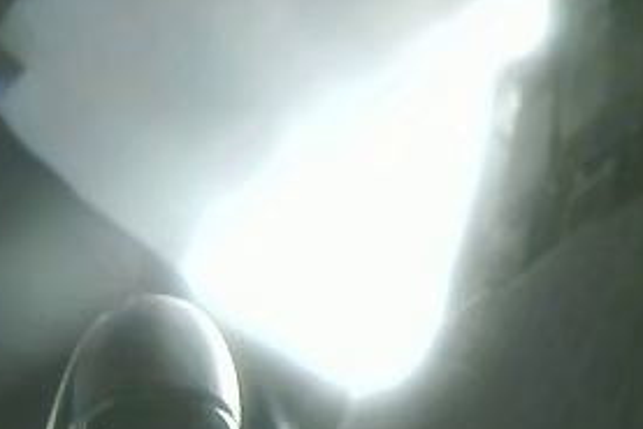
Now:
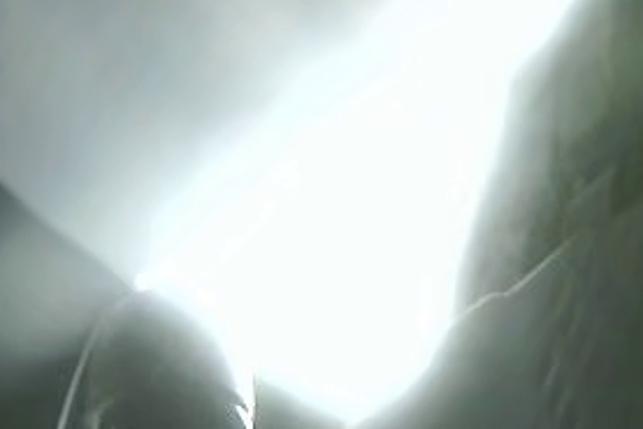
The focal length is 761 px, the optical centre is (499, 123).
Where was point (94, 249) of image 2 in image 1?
[140, 234]
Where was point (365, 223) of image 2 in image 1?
[409, 213]
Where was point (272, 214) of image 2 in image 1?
[316, 202]
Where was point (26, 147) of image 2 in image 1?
[75, 133]
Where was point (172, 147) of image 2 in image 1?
[218, 134]
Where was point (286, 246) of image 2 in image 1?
[330, 235]
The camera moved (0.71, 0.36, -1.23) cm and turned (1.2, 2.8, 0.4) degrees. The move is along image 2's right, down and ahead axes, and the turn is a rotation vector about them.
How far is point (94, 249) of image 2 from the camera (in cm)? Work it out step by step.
Same point in image 1: (140, 234)
Lens distortion: small
Corrected for the turn = (140, 234) rotated by (-1.2, -2.8, -0.4) degrees = (93, 256)
Disparity in y = 256 - 249 = 7 px, too small to triangulate
Depth by eye: about 65.8 cm
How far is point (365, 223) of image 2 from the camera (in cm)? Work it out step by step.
Same point in image 1: (409, 213)
Lens distortion: small
Corrected for the turn = (409, 213) rotated by (-1.2, -2.8, -0.4) degrees = (371, 231)
Disparity in y = 231 - 223 = 8 px, too small to triangulate
Depth by eye: about 57.7 cm
